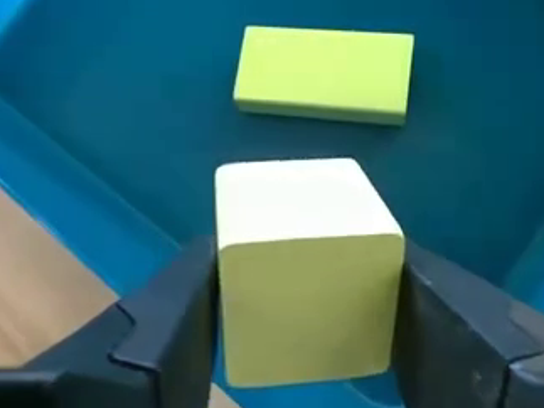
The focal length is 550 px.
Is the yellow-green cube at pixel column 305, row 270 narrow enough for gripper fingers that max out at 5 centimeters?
Yes
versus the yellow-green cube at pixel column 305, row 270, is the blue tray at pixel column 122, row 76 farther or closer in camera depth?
Farther
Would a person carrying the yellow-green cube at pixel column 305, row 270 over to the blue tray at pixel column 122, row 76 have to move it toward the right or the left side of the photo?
Left
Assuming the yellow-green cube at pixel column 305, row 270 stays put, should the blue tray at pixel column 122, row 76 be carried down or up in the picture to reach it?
Down
